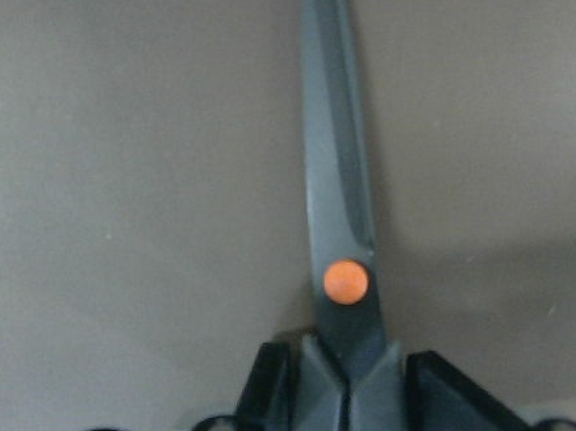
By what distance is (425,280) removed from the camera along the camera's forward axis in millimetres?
148

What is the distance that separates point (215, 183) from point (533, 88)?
0.077 metres

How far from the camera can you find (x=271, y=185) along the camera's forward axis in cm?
14.6

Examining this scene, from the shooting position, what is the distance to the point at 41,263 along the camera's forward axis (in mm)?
155

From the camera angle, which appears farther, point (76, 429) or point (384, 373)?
point (76, 429)

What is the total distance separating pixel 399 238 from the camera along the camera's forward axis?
0.146m

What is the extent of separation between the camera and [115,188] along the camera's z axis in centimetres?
15.0

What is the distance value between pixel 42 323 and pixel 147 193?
4.5 cm

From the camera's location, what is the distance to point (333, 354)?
14.2cm

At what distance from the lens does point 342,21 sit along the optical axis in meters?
0.135

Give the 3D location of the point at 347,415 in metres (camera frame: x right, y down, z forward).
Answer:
(0.014, 0.048, 0.145)

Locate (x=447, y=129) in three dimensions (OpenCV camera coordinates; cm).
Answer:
(3.7, -2.0, 14.0)

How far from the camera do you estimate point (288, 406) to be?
0.479 ft

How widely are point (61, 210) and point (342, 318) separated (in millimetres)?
74

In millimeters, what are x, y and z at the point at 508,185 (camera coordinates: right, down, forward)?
(52, -7, 142)

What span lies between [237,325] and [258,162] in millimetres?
42

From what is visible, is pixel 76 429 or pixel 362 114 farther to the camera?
pixel 76 429

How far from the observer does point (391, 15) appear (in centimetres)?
13.6

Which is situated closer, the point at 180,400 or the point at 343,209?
the point at 343,209

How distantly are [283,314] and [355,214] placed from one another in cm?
3.3

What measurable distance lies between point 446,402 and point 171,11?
0.349 feet
